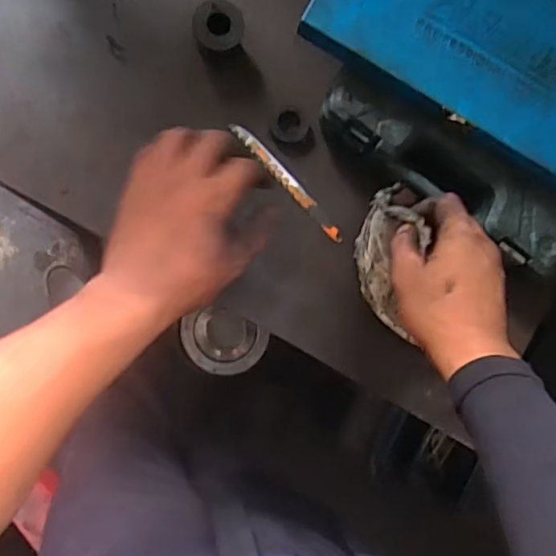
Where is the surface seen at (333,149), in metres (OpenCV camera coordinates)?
(0.055, -0.128, 0.586)

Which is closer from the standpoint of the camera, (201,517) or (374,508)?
(201,517)

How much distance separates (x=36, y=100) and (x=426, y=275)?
39.3 cm

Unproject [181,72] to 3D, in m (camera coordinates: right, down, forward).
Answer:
(-0.094, -0.202, 0.582)

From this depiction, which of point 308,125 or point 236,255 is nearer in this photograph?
point 236,255

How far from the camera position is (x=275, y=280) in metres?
0.574

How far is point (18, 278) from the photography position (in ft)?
4.315

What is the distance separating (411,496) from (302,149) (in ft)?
2.669

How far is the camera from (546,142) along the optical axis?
520 mm

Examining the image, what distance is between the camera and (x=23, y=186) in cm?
55.0

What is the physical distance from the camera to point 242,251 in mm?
460

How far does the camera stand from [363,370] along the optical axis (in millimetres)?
583

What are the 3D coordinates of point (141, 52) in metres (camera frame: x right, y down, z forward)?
(-0.133, -0.219, 0.576)

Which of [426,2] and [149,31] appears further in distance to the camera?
[149,31]

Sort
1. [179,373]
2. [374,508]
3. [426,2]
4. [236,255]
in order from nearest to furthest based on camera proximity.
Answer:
[236,255] → [426,2] → [374,508] → [179,373]

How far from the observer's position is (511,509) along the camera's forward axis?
37.7 cm

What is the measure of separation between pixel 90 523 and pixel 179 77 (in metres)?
0.459

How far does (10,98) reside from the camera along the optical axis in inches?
21.79

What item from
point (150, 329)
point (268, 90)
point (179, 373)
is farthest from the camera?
point (179, 373)

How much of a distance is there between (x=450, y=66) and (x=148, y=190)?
28.5cm

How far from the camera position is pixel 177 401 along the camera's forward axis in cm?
133.9

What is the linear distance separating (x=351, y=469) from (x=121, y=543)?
0.669 meters

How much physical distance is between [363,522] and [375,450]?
13.5cm
